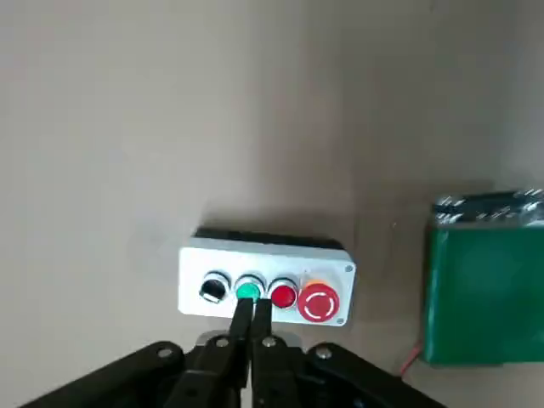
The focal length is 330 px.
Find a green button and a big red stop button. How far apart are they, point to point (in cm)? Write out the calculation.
Green button: pixel (250, 291), depth ≈ 31.2 cm
Big red stop button: pixel (318, 299), depth ≈ 30.6 cm
Offset in the image plane ≈ 6.4 cm
Depth offset = 31.2 − 30.6 = 0.6 cm
Total distance = √(offset in the image plane² + depth offset²) = √(6.4² + 0.6²) = 6.4 cm
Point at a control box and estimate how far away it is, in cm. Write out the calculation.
Location: (304, 274)
Edges: (179, 270), (352, 284)
Size in pixels = √((352 − 179)² + (284 − 270)²) = 174 px
Actual size ≈ 17.0 cm
Depth = focal length × actual size / size in pixels = 330 × 17.0 / 174 = 32.2 cm
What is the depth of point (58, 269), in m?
0.39
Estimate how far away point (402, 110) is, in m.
0.35
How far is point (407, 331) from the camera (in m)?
0.41
